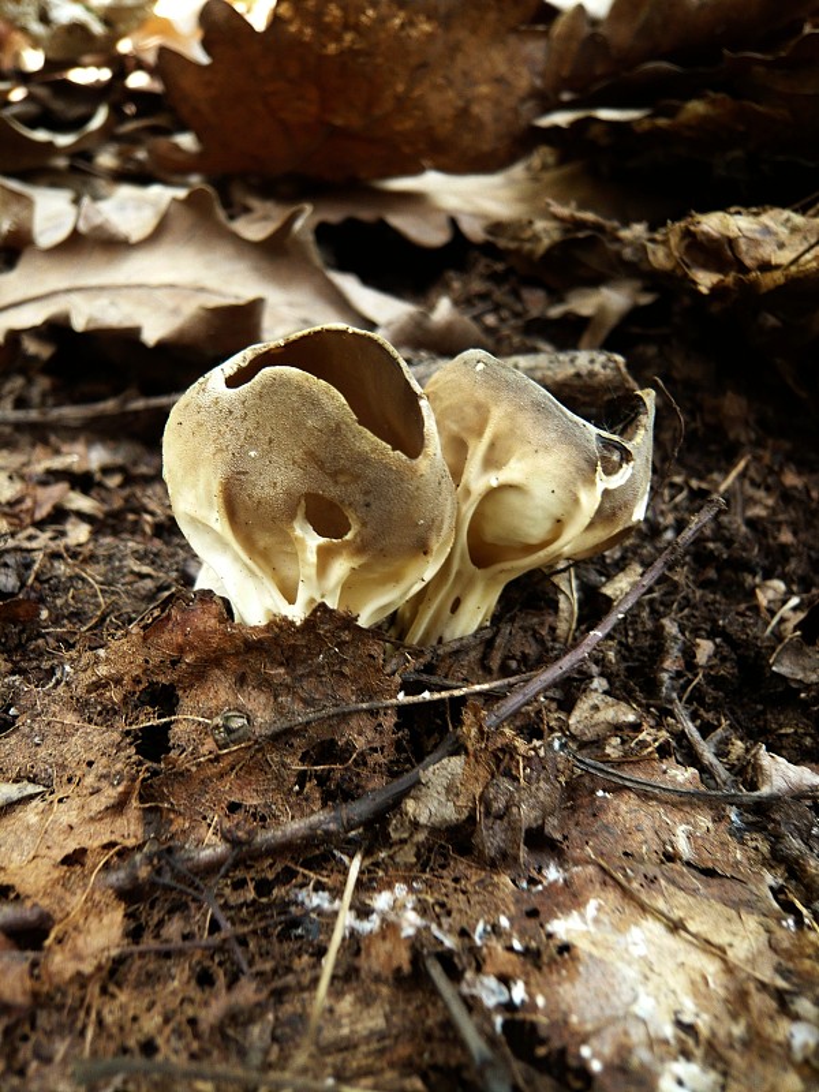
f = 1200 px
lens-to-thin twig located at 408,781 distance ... 15 centimeters.
